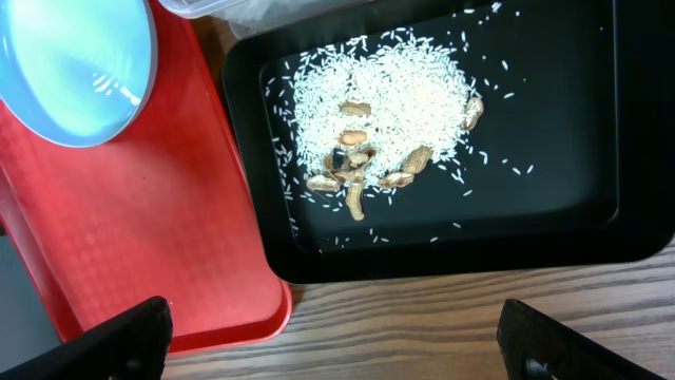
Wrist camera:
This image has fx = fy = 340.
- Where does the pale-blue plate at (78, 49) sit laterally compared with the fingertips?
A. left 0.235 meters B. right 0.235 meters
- A. left 0.235 meters
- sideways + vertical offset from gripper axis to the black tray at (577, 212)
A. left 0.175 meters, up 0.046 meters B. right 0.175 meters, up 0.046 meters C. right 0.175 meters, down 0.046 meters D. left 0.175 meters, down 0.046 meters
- C. right 0.175 meters, down 0.046 meters
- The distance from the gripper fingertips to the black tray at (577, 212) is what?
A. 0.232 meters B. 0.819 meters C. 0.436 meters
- A. 0.232 meters
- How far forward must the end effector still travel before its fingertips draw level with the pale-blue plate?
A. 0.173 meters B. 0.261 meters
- B. 0.261 meters
